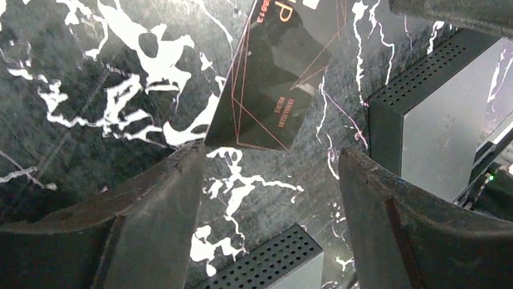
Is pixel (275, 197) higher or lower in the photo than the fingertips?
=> lower
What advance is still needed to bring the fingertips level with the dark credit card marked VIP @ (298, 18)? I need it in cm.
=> 4.6cm
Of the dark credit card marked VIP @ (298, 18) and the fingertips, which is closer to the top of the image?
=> the dark credit card marked VIP @ (298, 18)
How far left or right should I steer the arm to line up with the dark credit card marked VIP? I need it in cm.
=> right by 1.2cm
